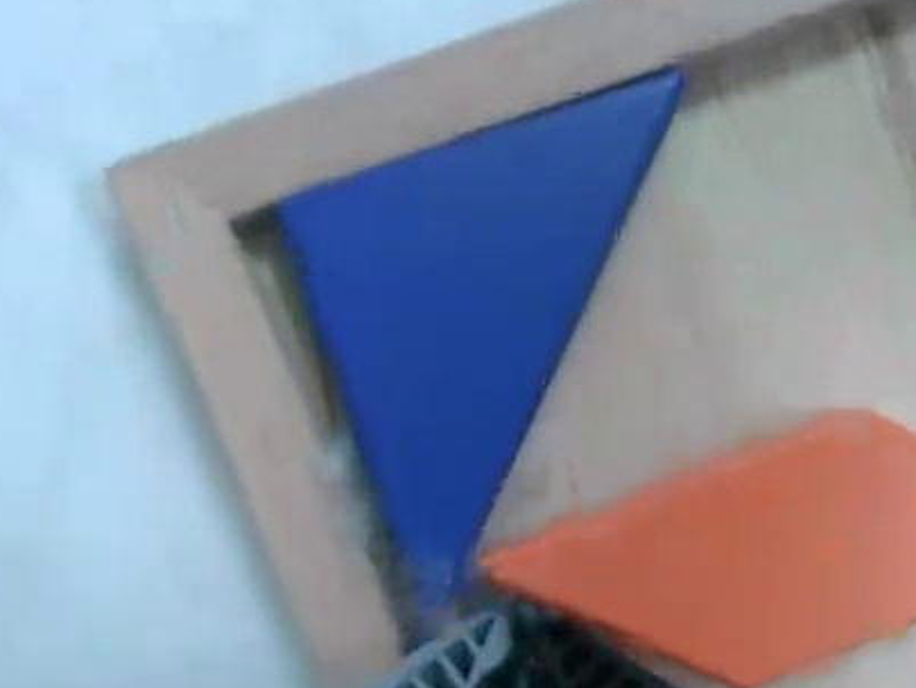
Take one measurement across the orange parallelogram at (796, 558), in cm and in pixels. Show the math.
Real span ~ 3.0 cm
Endpoints: (749, 442), (836, 657)
Span in pixels = sqrt((836 - 749)**2 + (657 - 442)**2) = 232 px
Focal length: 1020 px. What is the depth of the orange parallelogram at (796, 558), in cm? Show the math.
Distance = focal length * real span / span in pixels = 1020 * 3.0 / 232 = 13.2 cm
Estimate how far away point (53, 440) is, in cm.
12.7
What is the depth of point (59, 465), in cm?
12.7
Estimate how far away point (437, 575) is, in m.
0.130
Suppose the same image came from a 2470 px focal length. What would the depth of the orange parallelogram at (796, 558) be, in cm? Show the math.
Distance = focal length * real span / span in pixels = 2470 * 3.0 / 232 = 31.9 cm
